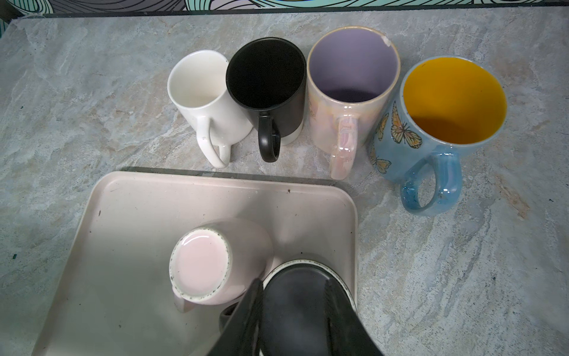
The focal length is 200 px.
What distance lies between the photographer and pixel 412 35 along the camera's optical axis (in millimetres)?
331

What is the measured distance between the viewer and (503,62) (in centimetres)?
30.0

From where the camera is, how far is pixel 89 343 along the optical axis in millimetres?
247

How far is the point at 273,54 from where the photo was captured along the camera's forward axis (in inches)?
9.25

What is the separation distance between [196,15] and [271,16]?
15.3 cm

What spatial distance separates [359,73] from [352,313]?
0.235 meters

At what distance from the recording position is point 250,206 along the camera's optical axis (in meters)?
0.275

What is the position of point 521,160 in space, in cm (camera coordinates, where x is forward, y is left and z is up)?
(25.8, -29.6, 1.8)

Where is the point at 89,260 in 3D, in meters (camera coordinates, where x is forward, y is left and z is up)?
(0.276, 0.281, -0.110)

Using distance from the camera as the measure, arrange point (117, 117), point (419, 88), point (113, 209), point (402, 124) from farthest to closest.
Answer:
point (117, 117) > point (113, 209) > point (419, 88) > point (402, 124)

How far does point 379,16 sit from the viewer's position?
1.150ft

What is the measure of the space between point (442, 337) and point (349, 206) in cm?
15.9

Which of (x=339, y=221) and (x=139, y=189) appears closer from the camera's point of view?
(x=339, y=221)

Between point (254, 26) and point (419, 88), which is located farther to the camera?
point (254, 26)

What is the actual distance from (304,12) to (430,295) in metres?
0.470

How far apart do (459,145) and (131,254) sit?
387mm

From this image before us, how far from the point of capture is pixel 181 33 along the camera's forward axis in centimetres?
38.8

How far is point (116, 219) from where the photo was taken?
11.38 inches

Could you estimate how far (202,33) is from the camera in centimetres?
38.2

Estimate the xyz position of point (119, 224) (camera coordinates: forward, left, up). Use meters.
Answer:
(0.286, 0.248, -0.066)

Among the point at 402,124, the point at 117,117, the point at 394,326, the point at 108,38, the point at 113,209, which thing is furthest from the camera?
the point at 108,38

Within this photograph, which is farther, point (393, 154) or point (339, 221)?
point (339, 221)

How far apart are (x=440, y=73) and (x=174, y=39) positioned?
444 mm
